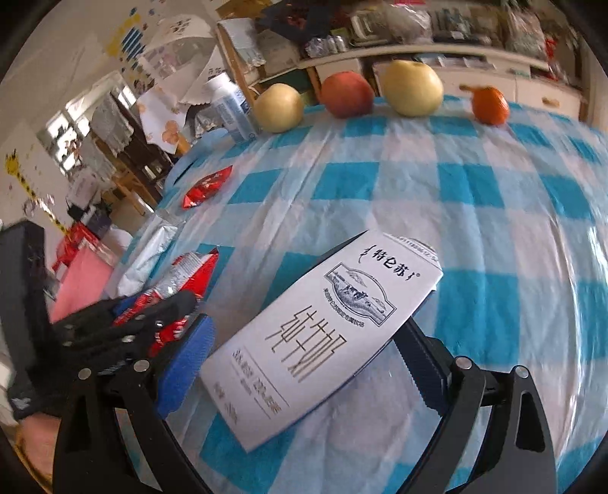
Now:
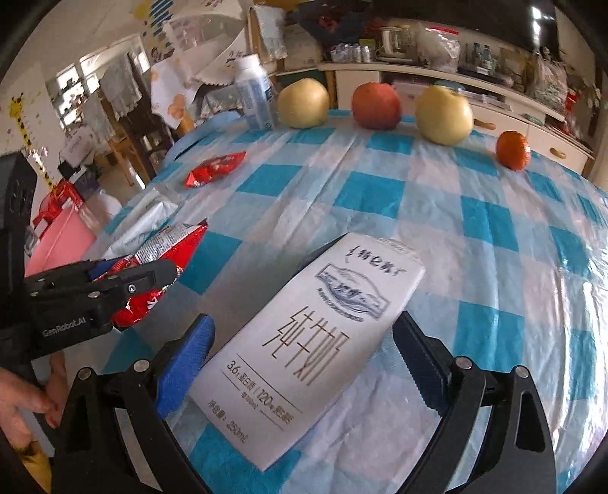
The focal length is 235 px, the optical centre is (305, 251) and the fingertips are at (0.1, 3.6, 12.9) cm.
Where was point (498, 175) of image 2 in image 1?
[478, 134]
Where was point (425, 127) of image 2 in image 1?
[395, 104]
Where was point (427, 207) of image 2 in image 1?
[401, 182]
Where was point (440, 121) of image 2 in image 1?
[408, 95]
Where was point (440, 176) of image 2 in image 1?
[415, 148]
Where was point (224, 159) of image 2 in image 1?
[214, 177]
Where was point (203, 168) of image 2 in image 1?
[195, 189]
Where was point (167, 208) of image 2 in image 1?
[168, 232]
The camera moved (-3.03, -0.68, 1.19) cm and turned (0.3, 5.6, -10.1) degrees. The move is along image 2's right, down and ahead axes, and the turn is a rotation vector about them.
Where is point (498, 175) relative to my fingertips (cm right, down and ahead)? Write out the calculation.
In image 1: (478, 134)
Lens distortion: too large to triangulate
Estimated depth ≈ 18.9 cm
Right of the camera ≈ 22.1 cm
Down from the camera ≈ -8.7 cm
Offset = (right, down, depth) − fingertips = (22.1, -8.7, 18.9) − (0.1, 3.6, 12.9) = (22.0, -12.3, 6.0) cm
Between the fingers? no
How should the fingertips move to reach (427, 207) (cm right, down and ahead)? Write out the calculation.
In image 1: (401, 182)
Lens distortion: too large to triangulate
Estimated depth ≈ 17.5 cm
Right of the camera ≈ 10.2 cm
Down from the camera ≈ -3.7 cm
Offset = (right, down, depth) − fingertips = (10.2, -3.7, 17.5) − (0.1, 3.6, 12.9) = (10.1, -7.3, 4.6) cm
Between the fingers? no
